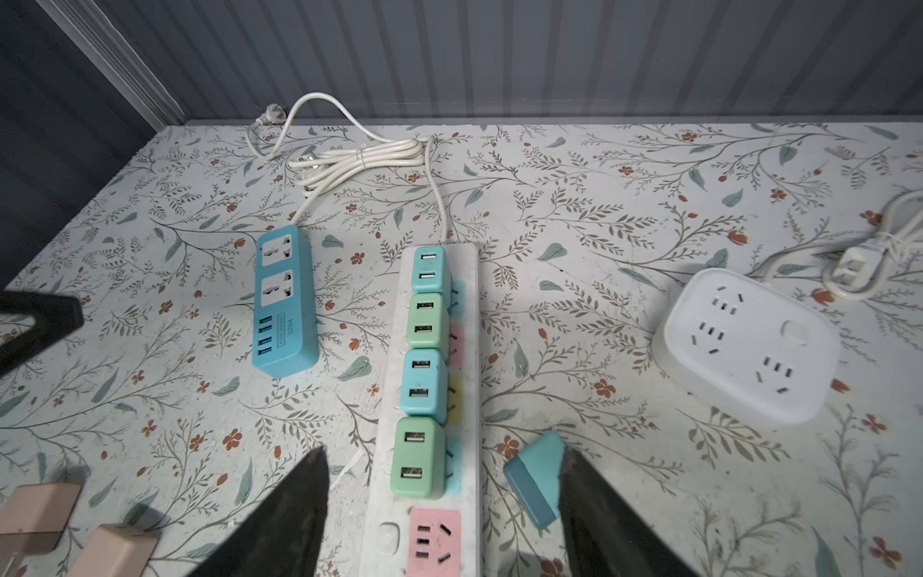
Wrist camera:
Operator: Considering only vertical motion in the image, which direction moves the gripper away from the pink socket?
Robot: up
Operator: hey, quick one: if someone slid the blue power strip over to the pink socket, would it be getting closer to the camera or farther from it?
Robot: closer
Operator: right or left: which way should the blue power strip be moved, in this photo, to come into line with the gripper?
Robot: right
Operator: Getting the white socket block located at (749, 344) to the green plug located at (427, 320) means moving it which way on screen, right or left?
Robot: left
